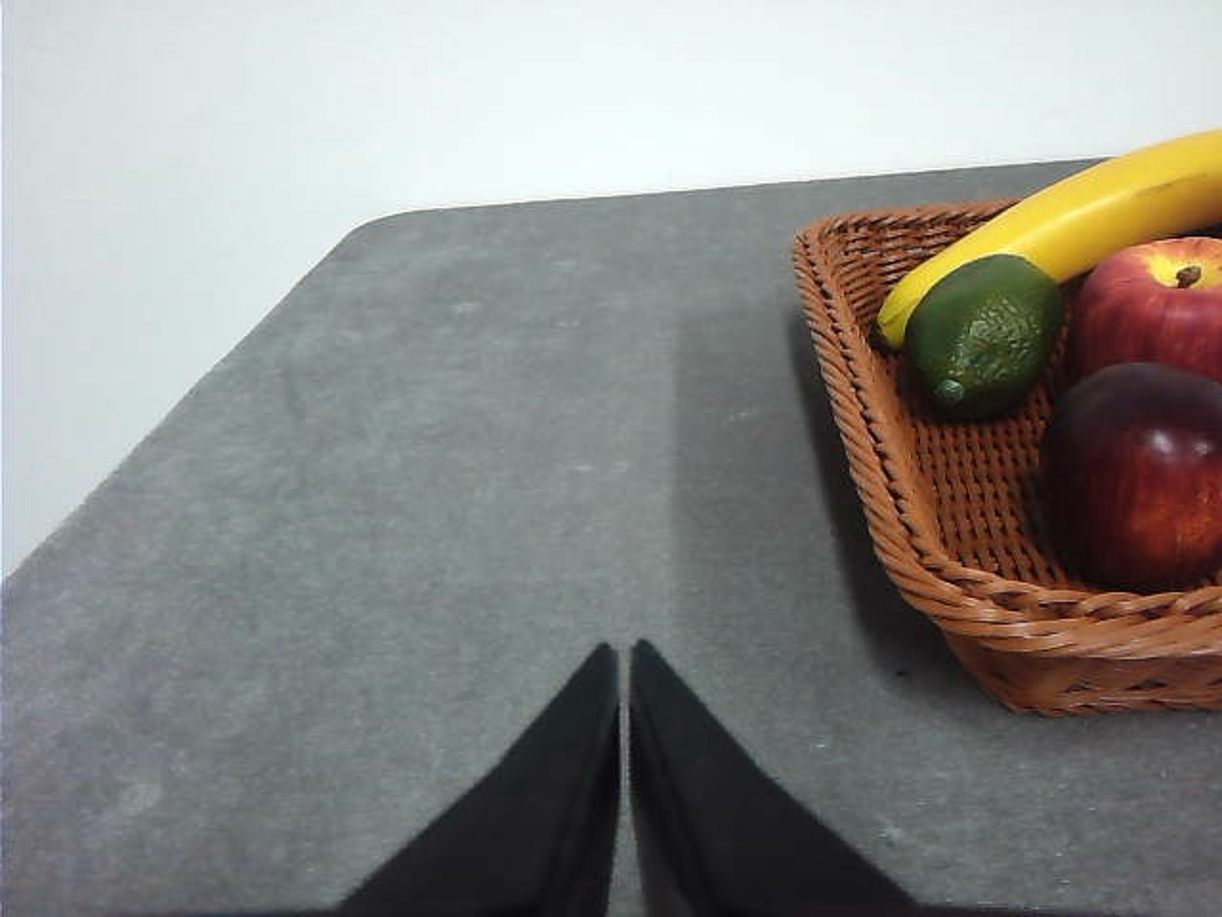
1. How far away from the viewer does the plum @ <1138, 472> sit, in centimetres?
24.6 cm.
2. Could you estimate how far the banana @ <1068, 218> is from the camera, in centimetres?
38.1 cm.
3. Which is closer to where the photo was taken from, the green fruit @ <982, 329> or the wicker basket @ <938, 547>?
The wicker basket.
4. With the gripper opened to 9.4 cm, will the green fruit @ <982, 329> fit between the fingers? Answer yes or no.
Yes.
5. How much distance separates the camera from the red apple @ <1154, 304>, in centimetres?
29.9 cm.
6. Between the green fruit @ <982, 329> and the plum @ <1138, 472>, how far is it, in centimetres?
10.1 cm.
